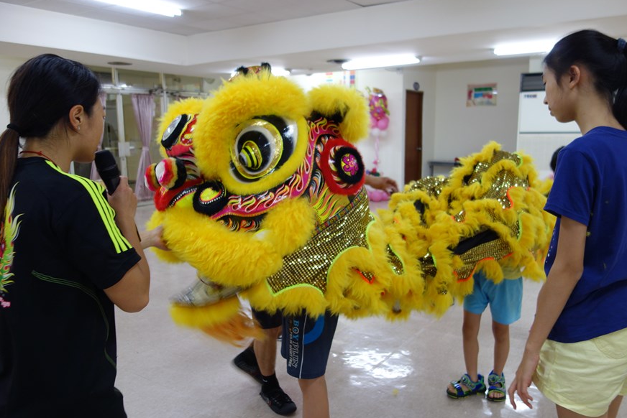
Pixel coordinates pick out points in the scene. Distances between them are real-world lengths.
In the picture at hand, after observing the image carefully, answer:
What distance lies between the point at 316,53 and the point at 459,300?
18.5 ft

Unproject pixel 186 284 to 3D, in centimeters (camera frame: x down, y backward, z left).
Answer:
(65, -413, 109)

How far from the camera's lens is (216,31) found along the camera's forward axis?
749 cm

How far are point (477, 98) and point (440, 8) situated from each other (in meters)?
5.62

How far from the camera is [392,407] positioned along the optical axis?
222 centimetres

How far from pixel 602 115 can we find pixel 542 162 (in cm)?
623

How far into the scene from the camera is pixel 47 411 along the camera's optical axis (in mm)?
1025

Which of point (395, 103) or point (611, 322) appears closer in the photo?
point (611, 322)

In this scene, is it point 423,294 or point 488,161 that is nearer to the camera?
point 423,294

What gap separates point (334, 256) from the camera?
4.98 feet

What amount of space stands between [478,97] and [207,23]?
6.51 m

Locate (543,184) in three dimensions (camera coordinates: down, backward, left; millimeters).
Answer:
(-114, -2210, -1058)

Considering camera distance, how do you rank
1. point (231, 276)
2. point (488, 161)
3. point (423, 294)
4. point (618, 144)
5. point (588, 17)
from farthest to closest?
point (588, 17) → point (488, 161) → point (423, 294) → point (231, 276) → point (618, 144)

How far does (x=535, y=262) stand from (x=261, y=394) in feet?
4.57

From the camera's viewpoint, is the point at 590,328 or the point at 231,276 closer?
the point at 590,328

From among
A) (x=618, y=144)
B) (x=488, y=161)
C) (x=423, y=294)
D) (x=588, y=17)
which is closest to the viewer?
(x=618, y=144)

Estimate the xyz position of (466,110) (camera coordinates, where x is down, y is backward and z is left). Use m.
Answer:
(-2.23, -10.92, -3.47)

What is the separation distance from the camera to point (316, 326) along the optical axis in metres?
1.60

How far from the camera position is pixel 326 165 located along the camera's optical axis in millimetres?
1541

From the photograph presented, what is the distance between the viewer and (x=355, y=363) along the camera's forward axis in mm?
2661

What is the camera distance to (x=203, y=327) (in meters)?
1.57

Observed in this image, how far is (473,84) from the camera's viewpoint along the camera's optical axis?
10.8 m

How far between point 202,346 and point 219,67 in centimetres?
629
